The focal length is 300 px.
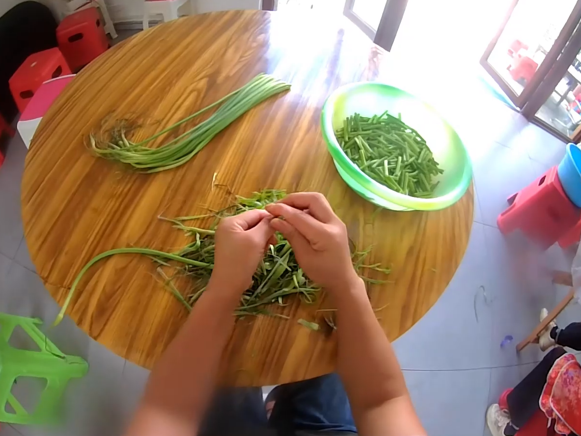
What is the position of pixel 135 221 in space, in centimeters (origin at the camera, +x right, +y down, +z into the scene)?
(-25.5, 0.7, 44.3)

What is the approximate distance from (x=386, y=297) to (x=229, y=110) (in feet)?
1.491

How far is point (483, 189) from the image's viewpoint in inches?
65.51

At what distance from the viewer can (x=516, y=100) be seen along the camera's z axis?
2.299 meters

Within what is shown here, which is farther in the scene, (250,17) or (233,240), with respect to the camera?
(250,17)

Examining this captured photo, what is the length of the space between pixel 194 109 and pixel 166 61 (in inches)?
8.61

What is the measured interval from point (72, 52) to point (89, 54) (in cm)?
11.5

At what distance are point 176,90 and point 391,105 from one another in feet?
1.583

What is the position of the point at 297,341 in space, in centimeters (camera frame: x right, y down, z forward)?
(1.1, 17.5, 39.3)

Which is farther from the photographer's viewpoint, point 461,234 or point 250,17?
point 250,17

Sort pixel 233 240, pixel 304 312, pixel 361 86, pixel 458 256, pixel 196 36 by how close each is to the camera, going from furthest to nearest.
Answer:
1. pixel 196 36
2. pixel 361 86
3. pixel 458 256
4. pixel 304 312
5. pixel 233 240

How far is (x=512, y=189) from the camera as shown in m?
1.739

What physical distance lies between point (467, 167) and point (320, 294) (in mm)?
349

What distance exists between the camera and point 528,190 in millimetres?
1359

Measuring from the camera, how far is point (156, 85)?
0.596 m

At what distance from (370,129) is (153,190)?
425 millimetres

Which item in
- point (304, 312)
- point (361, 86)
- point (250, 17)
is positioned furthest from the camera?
point (250, 17)

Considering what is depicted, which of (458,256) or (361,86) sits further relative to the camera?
(361,86)

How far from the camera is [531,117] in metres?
2.170

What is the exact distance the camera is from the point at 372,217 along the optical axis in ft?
1.651

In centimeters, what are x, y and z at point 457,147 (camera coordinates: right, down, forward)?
(32.7, -13.5, 50.0)

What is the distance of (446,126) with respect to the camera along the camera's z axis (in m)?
0.516

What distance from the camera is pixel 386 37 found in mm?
1962
